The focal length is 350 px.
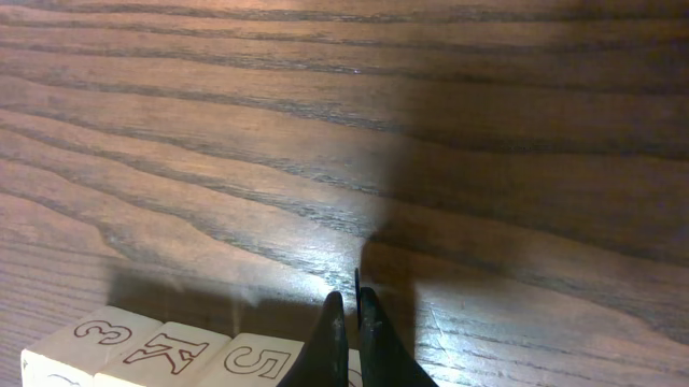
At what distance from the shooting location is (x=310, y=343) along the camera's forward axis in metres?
0.068

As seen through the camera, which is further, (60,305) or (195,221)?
(60,305)

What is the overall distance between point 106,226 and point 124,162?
2.7 cm

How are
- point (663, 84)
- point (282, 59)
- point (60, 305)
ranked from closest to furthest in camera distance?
point (663, 84)
point (282, 59)
point (60, 305)

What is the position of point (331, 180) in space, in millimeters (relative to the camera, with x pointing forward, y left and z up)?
(106, 3, 4)

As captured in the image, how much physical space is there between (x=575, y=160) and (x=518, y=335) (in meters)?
0.051

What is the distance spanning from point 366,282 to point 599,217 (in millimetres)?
65

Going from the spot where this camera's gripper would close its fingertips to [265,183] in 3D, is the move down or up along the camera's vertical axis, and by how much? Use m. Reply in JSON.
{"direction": "up", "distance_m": 0.038}

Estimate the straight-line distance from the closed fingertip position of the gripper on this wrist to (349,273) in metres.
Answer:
0.017

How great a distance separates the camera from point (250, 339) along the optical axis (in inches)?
4.72

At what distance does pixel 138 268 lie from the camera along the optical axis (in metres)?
0.132

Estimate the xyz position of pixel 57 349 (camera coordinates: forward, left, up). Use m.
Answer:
(0.112, 0.092, -0.051)

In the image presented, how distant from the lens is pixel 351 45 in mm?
98

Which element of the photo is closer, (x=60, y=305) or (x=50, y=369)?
(x=50, y=369)

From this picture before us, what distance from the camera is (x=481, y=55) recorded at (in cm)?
8.9

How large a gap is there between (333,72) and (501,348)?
0.093 m

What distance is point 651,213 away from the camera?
0.278 ft

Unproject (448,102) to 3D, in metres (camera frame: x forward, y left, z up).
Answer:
(0.093, -0.029, 0.024)

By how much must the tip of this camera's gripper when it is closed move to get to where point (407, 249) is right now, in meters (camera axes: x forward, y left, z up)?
(0.008, -0.020, 0.018)

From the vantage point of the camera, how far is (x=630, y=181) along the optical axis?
0.085 m

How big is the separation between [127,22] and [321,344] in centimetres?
12.1

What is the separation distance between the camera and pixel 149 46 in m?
0.116

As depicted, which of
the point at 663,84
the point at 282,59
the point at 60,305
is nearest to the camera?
the point at 663,84

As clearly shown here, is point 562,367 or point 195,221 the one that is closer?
point 562,367

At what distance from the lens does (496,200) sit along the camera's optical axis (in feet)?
0.308

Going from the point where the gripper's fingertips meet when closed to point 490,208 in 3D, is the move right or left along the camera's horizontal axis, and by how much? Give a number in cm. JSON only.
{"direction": "right", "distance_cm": 4.1}
